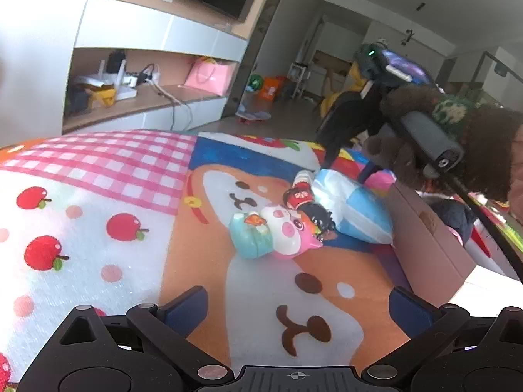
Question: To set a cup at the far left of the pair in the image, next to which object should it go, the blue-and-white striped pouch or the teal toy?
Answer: the teal toy

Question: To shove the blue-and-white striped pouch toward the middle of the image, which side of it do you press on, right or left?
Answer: right

